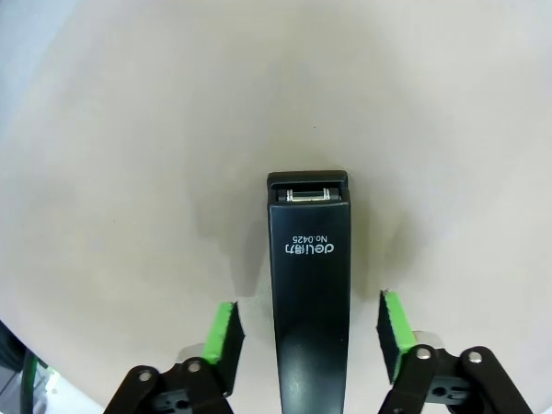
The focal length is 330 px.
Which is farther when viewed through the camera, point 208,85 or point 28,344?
point 28,344

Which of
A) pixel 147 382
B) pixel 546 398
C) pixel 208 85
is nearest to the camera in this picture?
pixel 147 382

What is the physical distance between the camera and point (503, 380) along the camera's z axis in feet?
0.236

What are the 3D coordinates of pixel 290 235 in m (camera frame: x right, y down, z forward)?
(0.005, 0.010, 0.111)

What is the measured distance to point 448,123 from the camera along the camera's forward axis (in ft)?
0.412

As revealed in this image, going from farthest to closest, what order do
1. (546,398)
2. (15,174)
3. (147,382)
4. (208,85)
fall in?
1. (546,398)
2. (15,174)
3. (208,85)
4. (147,382)

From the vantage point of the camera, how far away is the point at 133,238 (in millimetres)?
159

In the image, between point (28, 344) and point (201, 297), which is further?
point (28, 344)

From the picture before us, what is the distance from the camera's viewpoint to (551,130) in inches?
4.68

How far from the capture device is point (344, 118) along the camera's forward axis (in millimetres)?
130

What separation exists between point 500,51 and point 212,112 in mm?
128

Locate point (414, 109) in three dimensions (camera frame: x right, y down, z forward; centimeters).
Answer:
(5.7, -4.1, 12.5)

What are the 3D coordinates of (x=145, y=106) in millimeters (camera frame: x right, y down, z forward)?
(-57, -44, 134)

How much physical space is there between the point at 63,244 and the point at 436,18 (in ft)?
0.718

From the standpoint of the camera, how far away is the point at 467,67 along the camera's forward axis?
0.379 feet

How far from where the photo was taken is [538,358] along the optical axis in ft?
0.574

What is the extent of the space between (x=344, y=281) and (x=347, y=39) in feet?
0.304

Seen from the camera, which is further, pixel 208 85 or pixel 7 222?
pixel 7 222

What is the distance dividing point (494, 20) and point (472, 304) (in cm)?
14.7

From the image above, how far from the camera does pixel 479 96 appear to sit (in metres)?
0.119

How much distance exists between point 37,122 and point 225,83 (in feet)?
0.343

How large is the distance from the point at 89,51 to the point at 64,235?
101mm

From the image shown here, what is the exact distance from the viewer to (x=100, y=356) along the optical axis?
20.0cm
